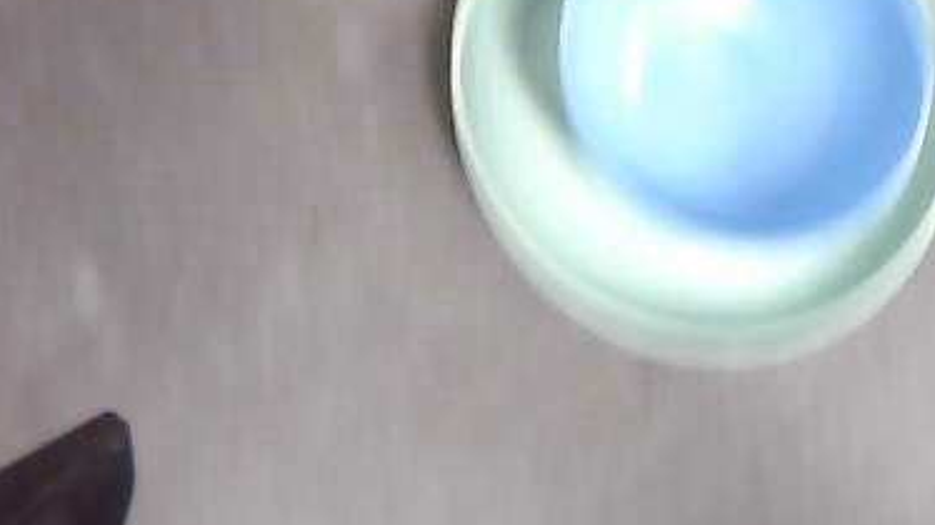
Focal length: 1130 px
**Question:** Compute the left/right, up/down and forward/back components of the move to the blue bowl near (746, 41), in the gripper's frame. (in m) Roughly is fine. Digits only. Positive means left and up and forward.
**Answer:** [-0.08, -0.04, 0.34]

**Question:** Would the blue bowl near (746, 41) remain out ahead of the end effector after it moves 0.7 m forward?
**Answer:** No.

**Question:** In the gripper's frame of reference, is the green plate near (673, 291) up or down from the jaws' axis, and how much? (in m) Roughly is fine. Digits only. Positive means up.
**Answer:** -0.12

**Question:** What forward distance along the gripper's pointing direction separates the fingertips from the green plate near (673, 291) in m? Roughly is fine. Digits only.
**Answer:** 0.28

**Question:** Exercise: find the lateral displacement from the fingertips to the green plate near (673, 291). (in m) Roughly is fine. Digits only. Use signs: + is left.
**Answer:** -0.04

